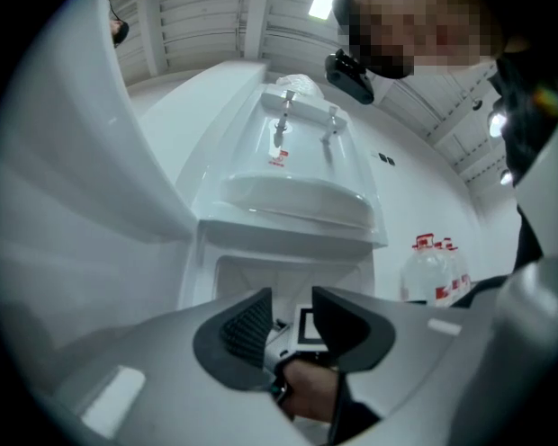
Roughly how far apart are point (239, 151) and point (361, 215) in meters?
0.207

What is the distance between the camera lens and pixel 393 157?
1016 millimetres

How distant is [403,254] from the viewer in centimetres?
65.5

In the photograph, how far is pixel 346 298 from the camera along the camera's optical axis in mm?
78

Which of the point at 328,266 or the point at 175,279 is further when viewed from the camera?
the point at 328,266

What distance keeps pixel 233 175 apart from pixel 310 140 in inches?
8.51

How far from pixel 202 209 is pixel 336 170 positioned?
25.2cm

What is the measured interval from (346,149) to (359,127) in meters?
1.276

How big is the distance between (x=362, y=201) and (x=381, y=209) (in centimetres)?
8.7

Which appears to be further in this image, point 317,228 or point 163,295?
point 317,228

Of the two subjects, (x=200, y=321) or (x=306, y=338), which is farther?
(x=306, y=338)

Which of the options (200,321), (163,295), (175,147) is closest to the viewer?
(200,321)

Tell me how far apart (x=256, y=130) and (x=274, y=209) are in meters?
0.194

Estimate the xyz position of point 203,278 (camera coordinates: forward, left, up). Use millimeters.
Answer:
(149, 93, -69)

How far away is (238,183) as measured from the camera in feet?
0.482

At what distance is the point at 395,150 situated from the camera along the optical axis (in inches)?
42.92

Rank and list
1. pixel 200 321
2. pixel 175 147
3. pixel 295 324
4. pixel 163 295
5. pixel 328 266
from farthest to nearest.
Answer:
pixel 175 147
pixel 328 266
pixel 295 324
pixel 163 295
pixel 200 321

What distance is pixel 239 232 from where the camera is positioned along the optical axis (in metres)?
0.158

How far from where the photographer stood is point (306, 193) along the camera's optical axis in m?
0.148

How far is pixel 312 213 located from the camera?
0.523 ft

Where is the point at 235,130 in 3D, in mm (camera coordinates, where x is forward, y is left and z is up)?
(196, 74, 155)

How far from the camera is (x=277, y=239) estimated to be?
0.168 meters

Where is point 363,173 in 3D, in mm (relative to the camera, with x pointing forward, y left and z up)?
(236, -168, 98)
